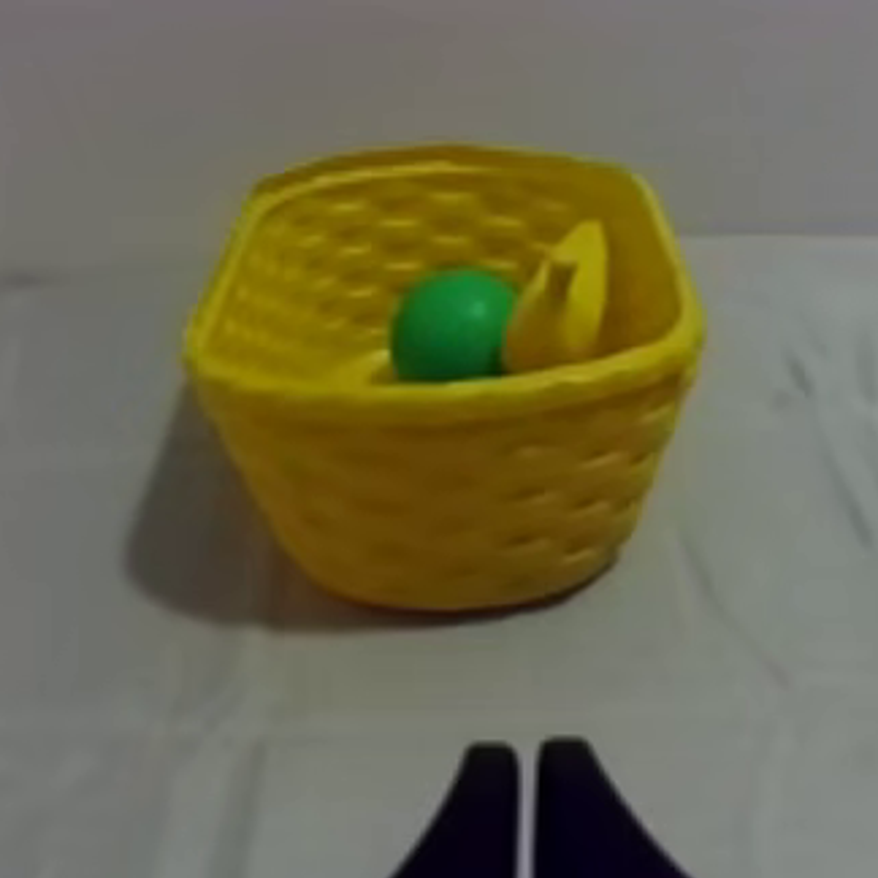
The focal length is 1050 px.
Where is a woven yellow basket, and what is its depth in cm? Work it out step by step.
Pixel: (445, 462)
Endpoints: (193, 379), (692, 379)
Apparent span = 692 - 193 = 499 px
Physical span ≈ 17.6 cm
Distance = focal length × physical span / apparent span = 1050 × 17.6 / 499 = 37.0 cm
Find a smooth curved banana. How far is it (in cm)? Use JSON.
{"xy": [562, 294], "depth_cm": 44.5}
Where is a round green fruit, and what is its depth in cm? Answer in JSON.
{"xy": [459, 326], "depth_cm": 46.9}
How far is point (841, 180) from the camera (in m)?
0.664
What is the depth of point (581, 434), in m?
0.359
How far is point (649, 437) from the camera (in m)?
0.380
